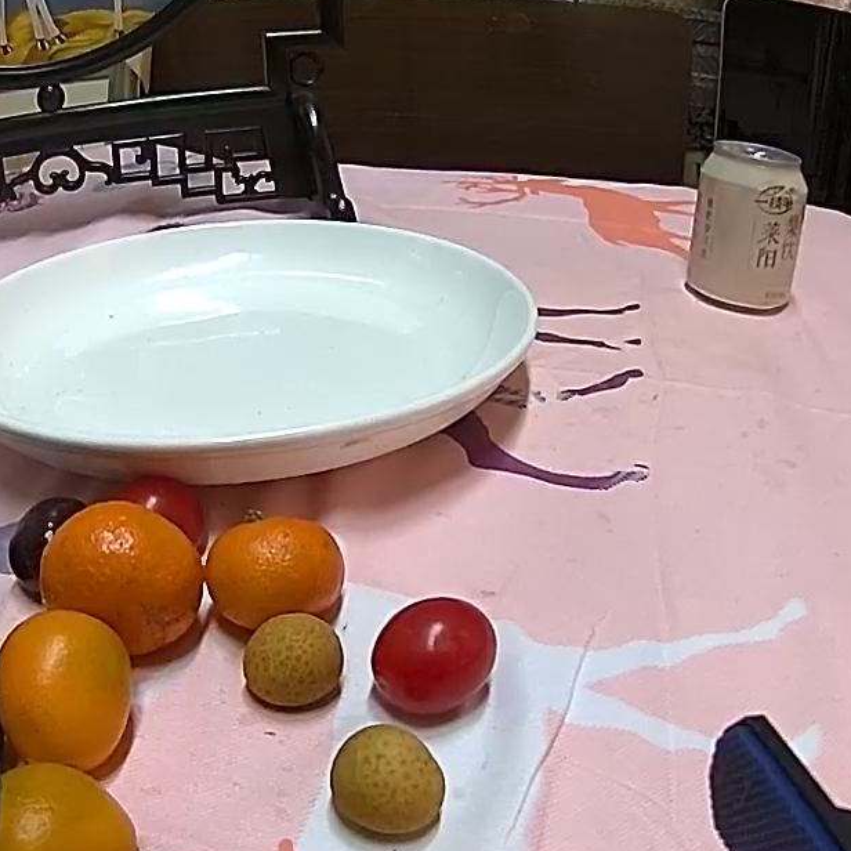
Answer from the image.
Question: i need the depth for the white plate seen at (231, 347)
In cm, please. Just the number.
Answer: 38.3

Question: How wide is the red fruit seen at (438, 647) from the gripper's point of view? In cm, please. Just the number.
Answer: 3.1

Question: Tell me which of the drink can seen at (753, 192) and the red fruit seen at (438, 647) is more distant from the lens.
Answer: drink can

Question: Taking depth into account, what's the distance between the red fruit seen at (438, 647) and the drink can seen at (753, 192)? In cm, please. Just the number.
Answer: 34.4

